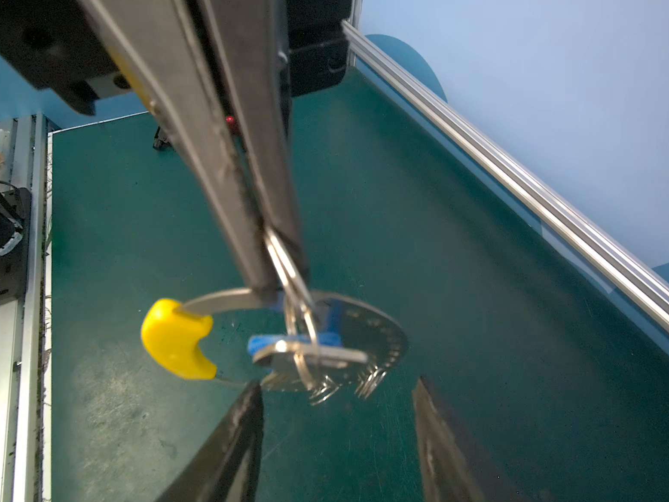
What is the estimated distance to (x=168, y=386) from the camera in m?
0.34

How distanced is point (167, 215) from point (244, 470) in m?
0.47

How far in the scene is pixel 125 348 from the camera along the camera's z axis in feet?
1.18

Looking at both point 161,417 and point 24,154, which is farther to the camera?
point 24,154

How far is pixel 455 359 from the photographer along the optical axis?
15.16 inches

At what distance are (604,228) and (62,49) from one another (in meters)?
0.61

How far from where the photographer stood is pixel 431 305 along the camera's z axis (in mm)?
422

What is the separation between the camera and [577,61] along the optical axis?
38.8cm

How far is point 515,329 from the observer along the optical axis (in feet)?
1.35

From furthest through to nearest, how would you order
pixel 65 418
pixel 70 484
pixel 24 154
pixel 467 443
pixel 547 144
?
pixel 24 154, pixel 547 144, pixel 65 418, pixel 70 484, pixel 467 443

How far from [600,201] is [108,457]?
695 mm

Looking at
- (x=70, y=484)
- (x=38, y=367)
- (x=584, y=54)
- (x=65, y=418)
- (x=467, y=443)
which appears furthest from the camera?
(x=584, y=54)

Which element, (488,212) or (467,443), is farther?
(488,212)

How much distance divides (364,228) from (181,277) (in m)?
0.29

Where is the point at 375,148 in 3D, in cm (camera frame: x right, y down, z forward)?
(8.6, -20.5, 59.6)

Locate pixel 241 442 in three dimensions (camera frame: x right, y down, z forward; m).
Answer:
(-0.025, 0.048, 0.083)

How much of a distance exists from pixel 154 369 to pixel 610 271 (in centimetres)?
61.7

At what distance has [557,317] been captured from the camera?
42.7 cm

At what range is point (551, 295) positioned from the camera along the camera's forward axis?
0.44 meters

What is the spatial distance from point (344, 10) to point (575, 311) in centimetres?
51.3

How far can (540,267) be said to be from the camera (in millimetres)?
471

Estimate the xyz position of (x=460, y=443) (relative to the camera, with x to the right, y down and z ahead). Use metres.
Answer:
(0.030, 0.042, 0.071)

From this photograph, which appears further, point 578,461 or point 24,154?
point 24,154
